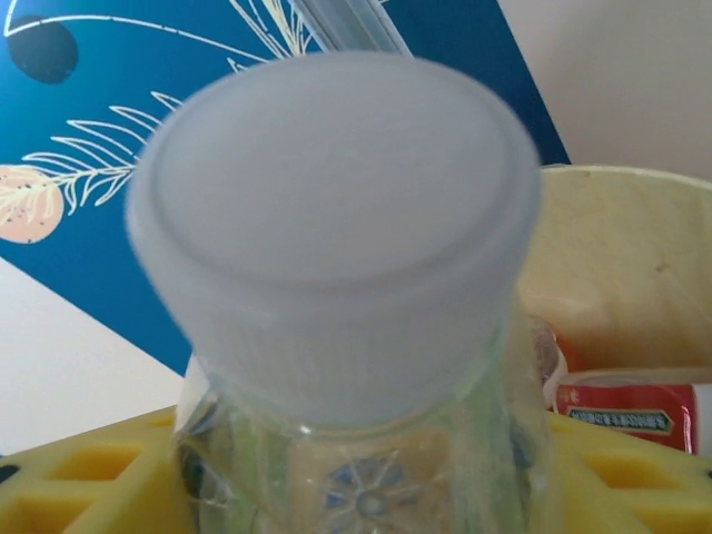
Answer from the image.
Query: If the red label at column 659, row 414 is ranked as more distant from the camera than the bottle at column 335, row 206, is that ranking wrong or correct?
Result: correct
Query: Would an on-camera flash light the bottle at column 335, row 206 more strongly than the red label at column 659, row 414?
Result: yes
Query: Split the photo with one vertical cut so the red label at column 659, row 414 and the bottle at column 335, row 206 land in different parts: is the bottle at column 335, row 206 in the left or right part?
Result: left
Query: Suppose you stand behind the camera facing the same way. Which shoulder, left or right, is the red label at column 659, row 414 closer to?
Result: right
